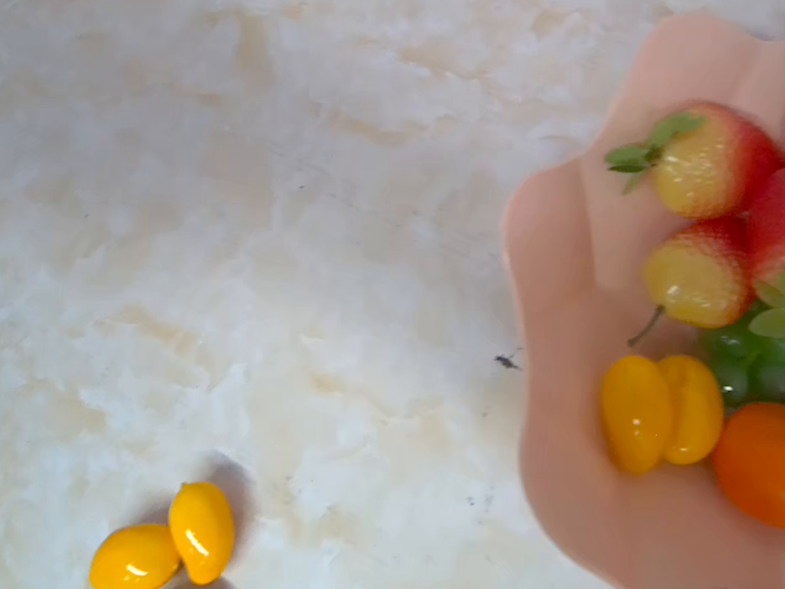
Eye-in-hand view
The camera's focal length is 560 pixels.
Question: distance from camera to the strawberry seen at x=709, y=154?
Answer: 214 mm

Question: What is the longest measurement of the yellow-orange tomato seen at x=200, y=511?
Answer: 38 mm

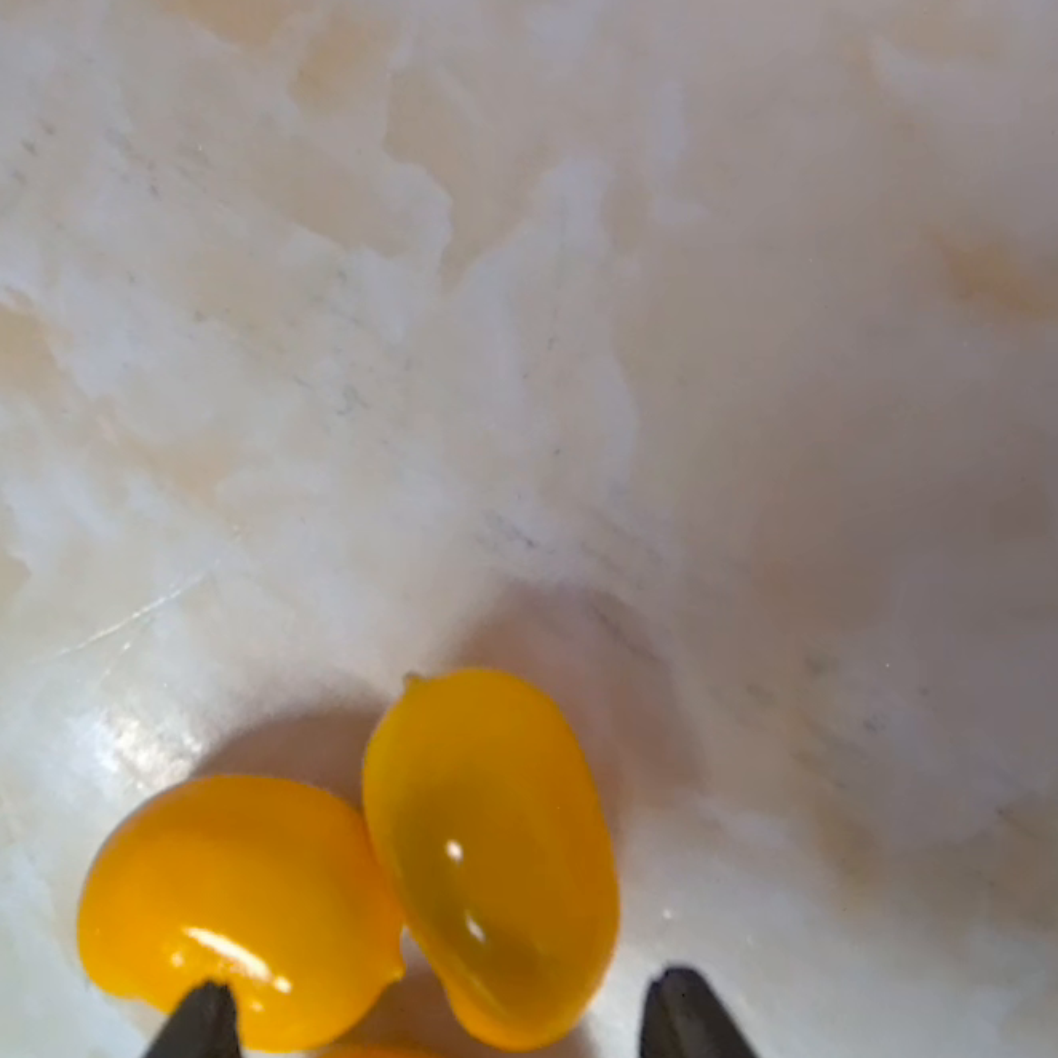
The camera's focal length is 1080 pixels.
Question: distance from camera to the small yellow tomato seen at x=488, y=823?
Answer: 110 mm

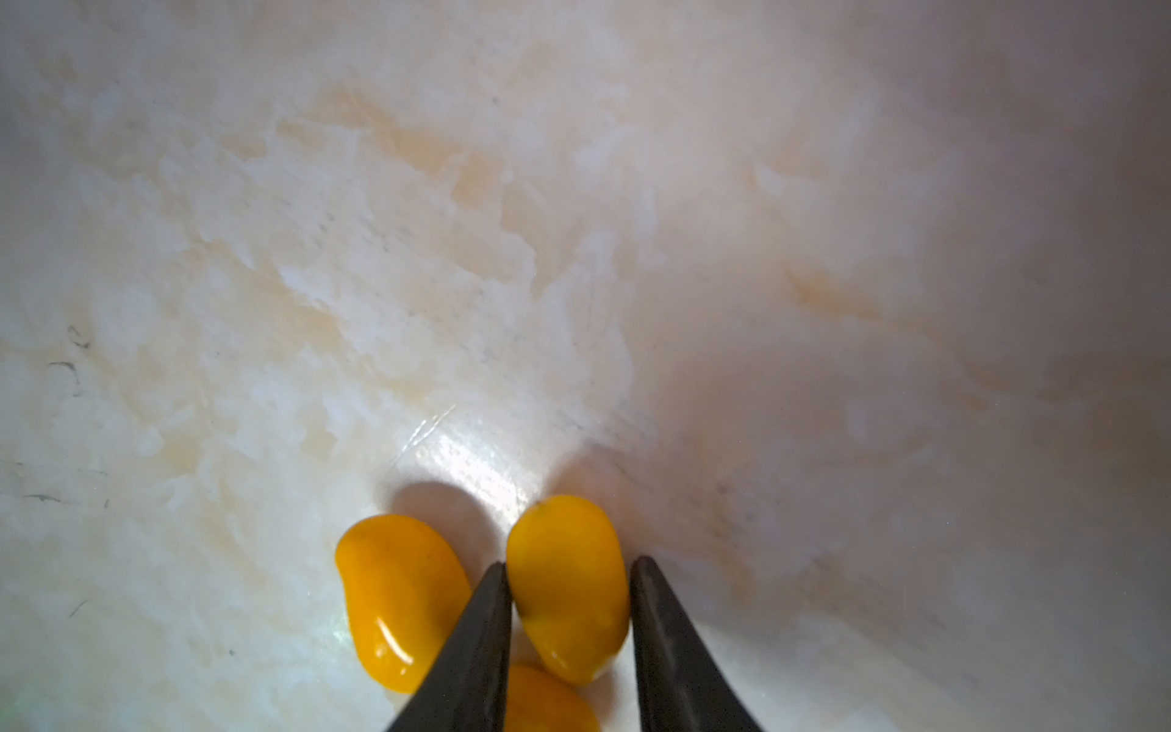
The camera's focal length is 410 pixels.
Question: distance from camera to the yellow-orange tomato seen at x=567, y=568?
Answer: 85 mm

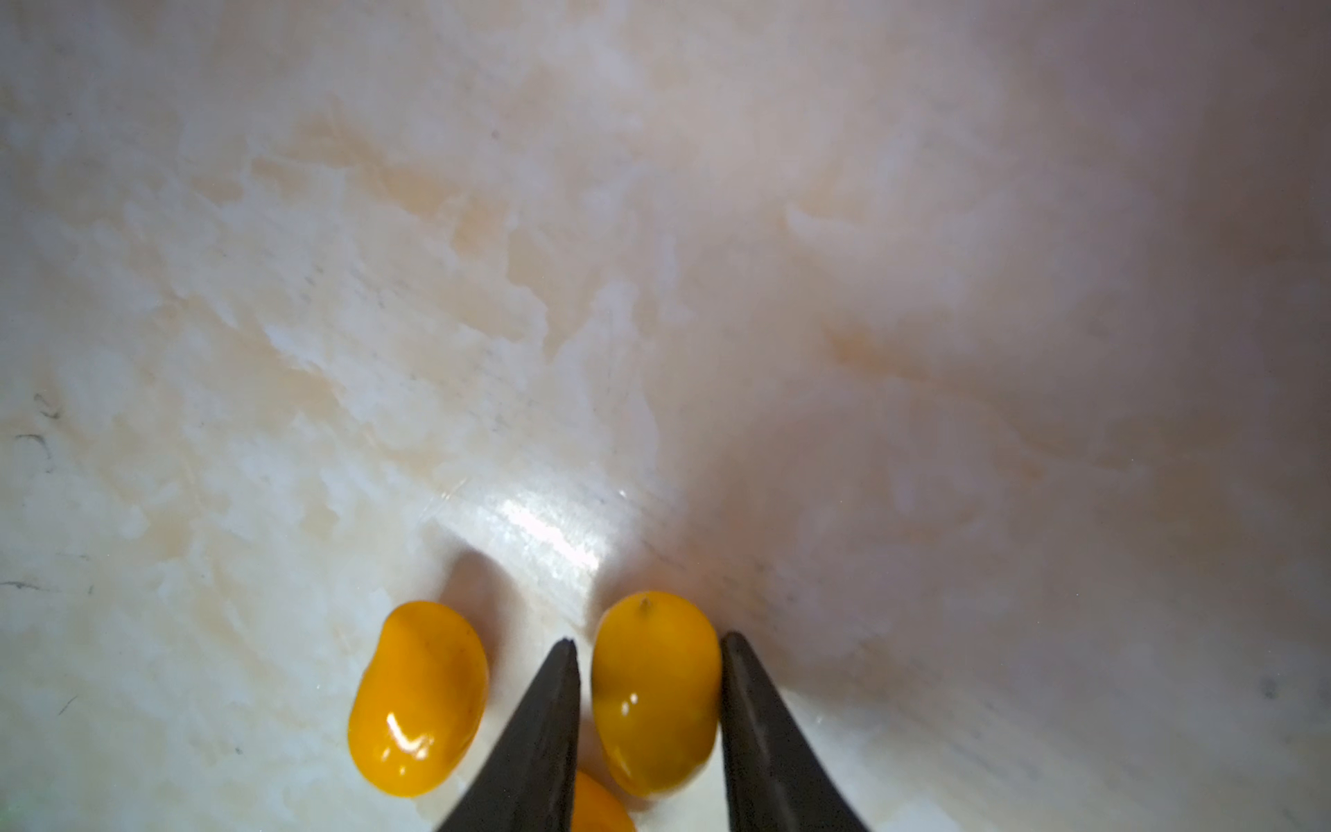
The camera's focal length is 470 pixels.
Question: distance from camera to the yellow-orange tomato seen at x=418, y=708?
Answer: 93 mm

